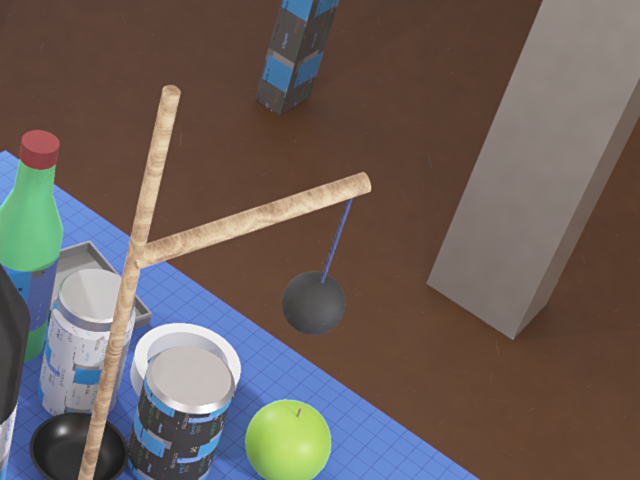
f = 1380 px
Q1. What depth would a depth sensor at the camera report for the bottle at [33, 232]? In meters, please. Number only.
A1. 1.143

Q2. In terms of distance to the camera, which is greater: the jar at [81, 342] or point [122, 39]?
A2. point [122, 39]

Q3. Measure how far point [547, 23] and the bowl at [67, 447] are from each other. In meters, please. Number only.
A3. 1.210

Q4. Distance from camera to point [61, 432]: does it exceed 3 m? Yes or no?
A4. no

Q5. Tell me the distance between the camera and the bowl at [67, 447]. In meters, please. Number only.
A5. 1.177

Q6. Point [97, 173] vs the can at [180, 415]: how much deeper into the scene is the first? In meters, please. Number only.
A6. 1.385

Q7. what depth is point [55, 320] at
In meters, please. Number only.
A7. 1.139

